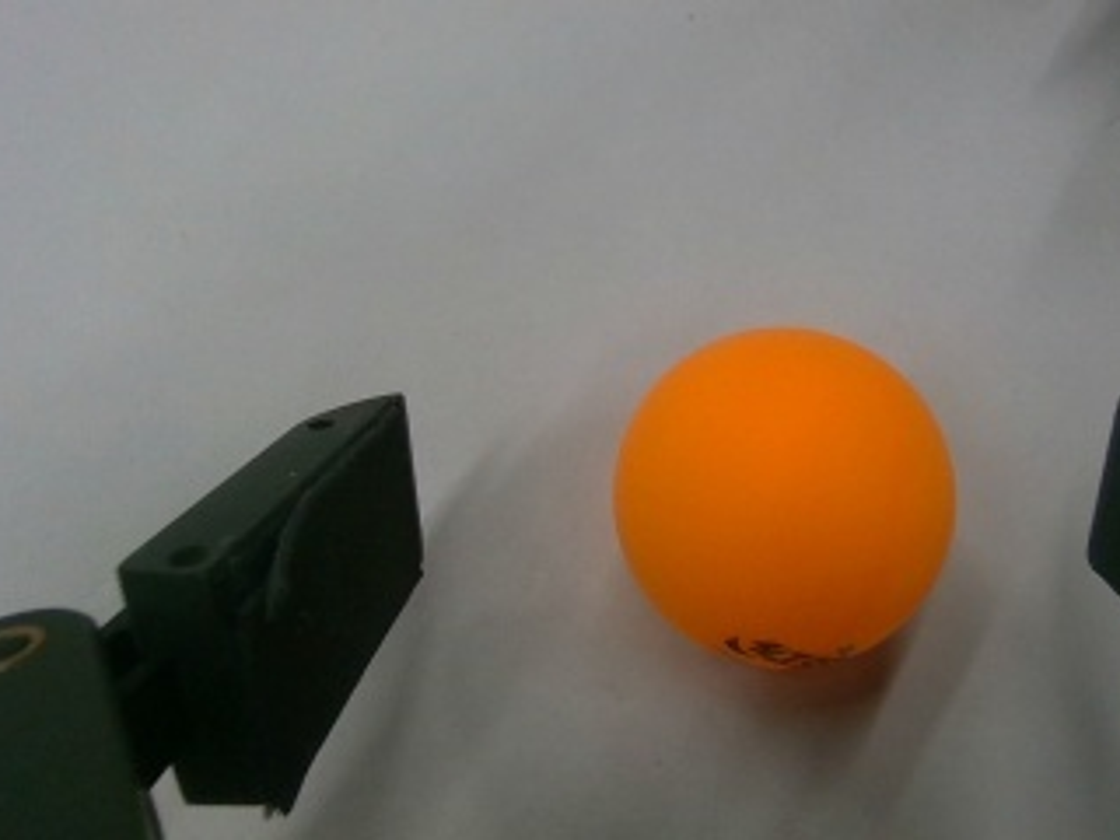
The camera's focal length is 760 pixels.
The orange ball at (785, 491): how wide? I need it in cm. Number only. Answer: 3.7
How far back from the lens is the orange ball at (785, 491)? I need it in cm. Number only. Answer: 7.5
